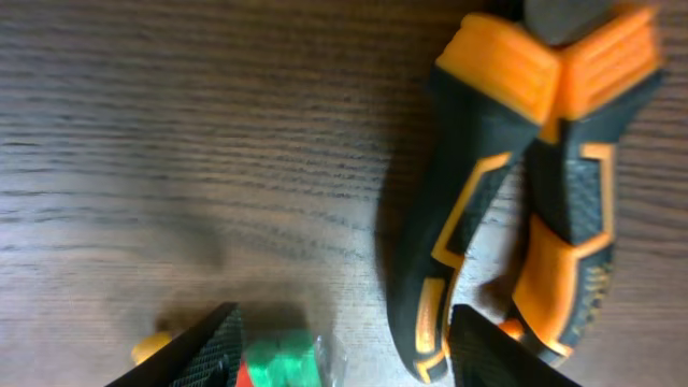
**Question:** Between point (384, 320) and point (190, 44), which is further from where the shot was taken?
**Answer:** It would be point (384, 320).

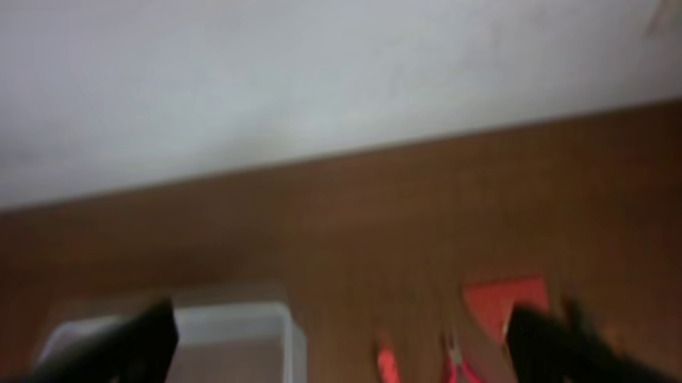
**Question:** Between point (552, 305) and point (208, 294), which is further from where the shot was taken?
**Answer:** It would be point (208, 294).

